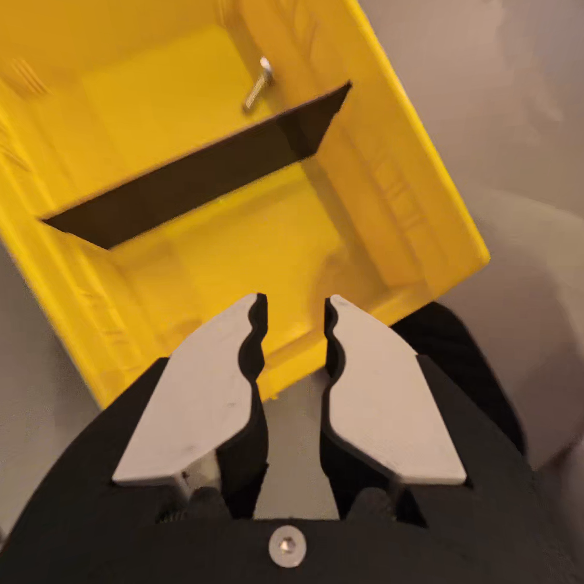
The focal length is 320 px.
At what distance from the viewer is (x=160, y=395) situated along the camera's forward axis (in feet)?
0.26

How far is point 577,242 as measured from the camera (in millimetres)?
317

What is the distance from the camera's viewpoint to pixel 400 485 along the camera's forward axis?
59 mm

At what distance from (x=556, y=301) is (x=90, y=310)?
38.4 cm

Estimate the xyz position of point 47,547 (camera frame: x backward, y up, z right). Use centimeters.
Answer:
(-5.0, -4.2, -4.0)

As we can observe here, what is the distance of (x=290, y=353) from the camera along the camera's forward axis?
0.745 feet

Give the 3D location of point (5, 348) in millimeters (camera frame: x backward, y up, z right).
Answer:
(-233, -42, -204)

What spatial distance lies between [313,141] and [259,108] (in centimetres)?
6.0

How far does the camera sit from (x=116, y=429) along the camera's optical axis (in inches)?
2.79

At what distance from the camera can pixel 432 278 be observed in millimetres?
227

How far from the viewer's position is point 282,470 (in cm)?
24.8

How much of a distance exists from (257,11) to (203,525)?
32.8 centimetres

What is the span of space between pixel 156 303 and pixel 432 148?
213 mm

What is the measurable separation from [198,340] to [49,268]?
0.11 metres

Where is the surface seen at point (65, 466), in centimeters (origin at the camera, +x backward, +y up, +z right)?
(-6.3, -3.6, -4.6)

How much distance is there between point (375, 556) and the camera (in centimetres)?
4.5

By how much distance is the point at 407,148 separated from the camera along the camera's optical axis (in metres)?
0.20
